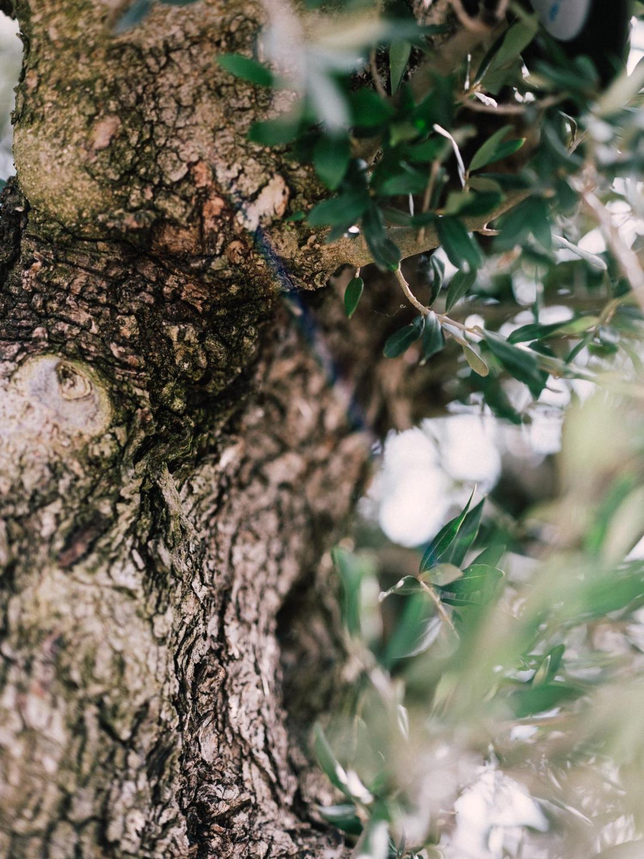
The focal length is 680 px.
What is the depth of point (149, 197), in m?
0.36
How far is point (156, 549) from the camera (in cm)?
36.7
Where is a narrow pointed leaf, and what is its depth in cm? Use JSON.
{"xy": [443, 539], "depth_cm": 40.6}
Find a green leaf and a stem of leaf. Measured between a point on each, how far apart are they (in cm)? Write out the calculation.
Green leaf: at (349, 586), depth: about 38.9 cm
Stem of leaf: at (438, 606), depth: about 39.5 cm
Difference across the image: about 5.4 cm
Depth difference = 39.5 - 38.9 = 0.6 cm
Total distance = sqrt(difference across the image^2 + depth difference^2) = sqrt(5.4^2 + 0.6^2) = 5.4 cm
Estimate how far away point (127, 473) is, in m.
0.37
